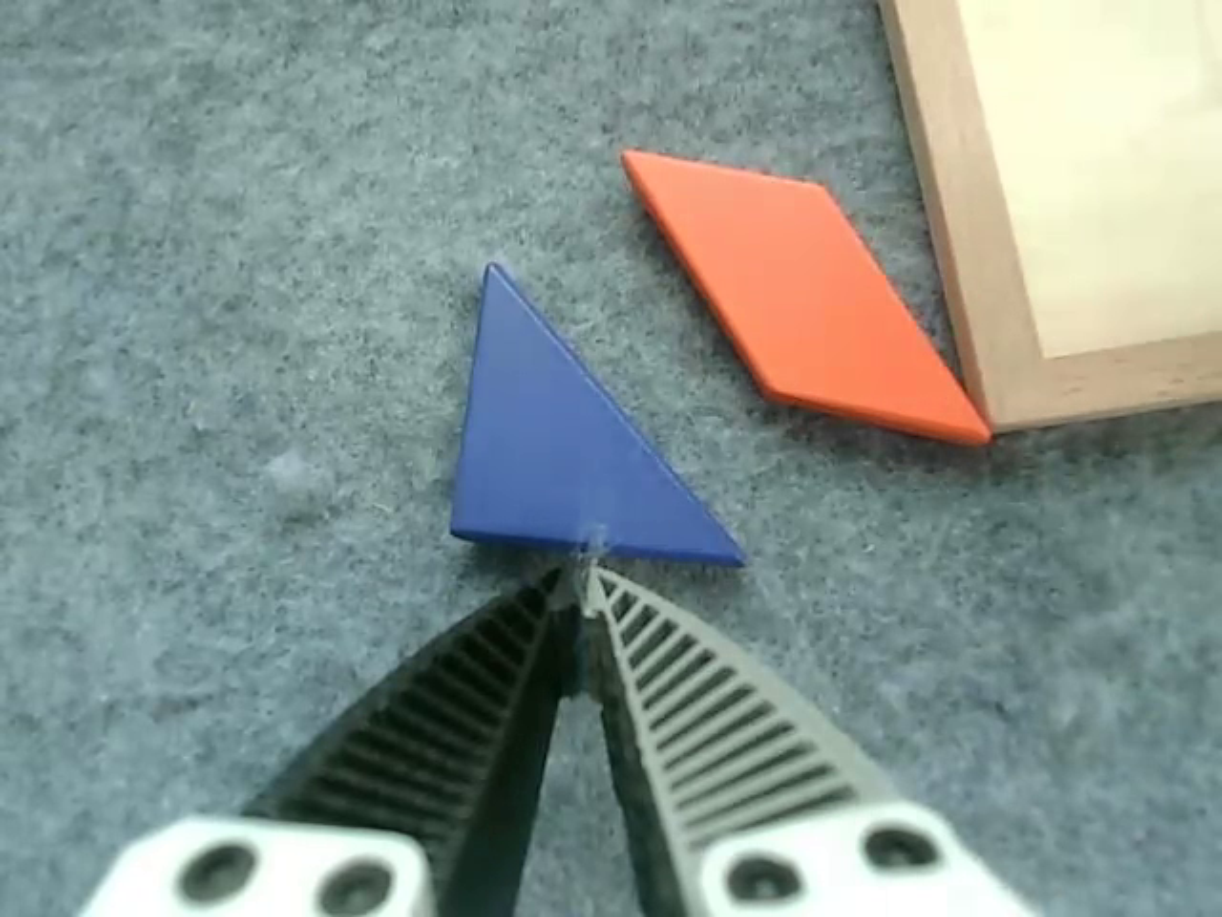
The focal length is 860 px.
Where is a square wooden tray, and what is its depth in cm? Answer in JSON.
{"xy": [963, 190], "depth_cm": 13.8}
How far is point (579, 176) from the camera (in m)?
0.152
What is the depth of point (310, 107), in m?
0.160
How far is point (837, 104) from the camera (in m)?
0.149
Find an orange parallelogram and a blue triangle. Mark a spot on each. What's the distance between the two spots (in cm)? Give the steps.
Orange parallelogram: pixel (802, 297), depth ≈ 13.4 cm
Blue triangle: pixel (554, 447), depth ≈ 13.4 cm
Gap in the image plane ≈ 4.5 cm
Depth gap = 13.4 − 13.4 = 0.0 cm
Distance = √(gap in the image plane² + depth gap²) = √(4.5² + 0.0²) = 4.5 cm
